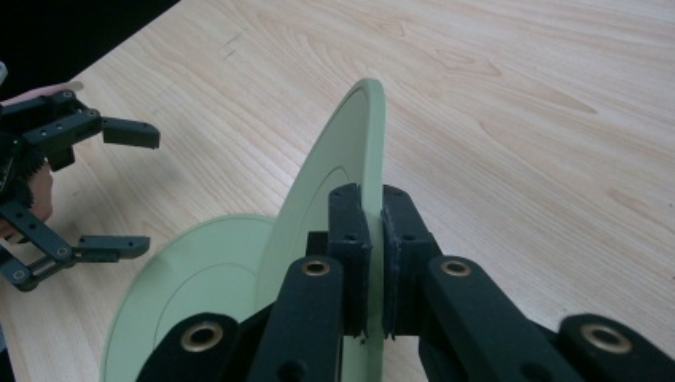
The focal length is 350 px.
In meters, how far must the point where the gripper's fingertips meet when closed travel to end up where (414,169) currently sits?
0.147

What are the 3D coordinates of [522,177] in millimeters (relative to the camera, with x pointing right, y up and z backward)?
(123, 10, -227)

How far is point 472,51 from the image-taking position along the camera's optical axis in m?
0.292

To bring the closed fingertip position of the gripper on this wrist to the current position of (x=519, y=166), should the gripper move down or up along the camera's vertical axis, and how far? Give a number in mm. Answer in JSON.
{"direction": "up", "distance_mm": 25}

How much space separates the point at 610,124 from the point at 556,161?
4.6 cm

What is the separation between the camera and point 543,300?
0.189m

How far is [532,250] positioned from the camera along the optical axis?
8.00 inches

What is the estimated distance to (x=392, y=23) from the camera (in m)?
0.334

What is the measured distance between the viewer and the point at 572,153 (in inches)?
8.92

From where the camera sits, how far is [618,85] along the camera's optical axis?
9.59 inches

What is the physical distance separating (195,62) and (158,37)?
95 millimetres

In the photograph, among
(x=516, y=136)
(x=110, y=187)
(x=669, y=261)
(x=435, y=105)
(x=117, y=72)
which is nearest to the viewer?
(x=669, y=261)

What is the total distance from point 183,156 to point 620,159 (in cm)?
33.3

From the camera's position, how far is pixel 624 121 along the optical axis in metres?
0.229

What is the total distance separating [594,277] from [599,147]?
3.54 inches

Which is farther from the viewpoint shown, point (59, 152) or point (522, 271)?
point (59, 152)

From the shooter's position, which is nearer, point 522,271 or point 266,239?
point 522,271

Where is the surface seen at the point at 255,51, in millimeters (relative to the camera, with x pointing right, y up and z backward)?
(-85, 148, -363)

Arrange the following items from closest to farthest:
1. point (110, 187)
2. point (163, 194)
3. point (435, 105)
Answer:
point (435, 105), point (163, 194), point (110, 187)

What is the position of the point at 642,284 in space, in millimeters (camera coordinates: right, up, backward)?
(162, -49, -182)

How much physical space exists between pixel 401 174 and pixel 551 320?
125 mm

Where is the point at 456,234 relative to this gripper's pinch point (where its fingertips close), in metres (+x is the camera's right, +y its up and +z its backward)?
(0.067, -0.019, -0.106)

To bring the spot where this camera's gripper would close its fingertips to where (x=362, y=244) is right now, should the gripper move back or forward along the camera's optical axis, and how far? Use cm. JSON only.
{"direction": "back", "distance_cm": 3.5}

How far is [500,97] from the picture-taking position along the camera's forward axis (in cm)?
26.2

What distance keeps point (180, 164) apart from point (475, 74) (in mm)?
264

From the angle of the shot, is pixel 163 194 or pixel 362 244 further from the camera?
pixel 163 194

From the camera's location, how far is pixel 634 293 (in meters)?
0.181
